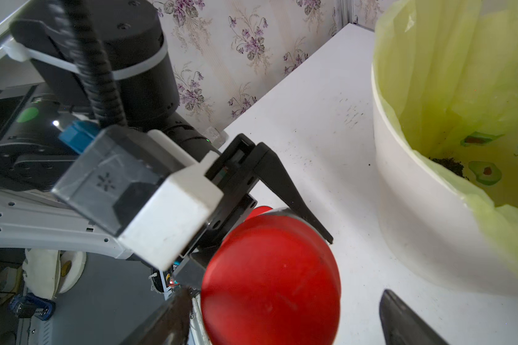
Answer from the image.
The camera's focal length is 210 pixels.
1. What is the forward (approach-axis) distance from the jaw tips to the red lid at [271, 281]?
~5 millimeters
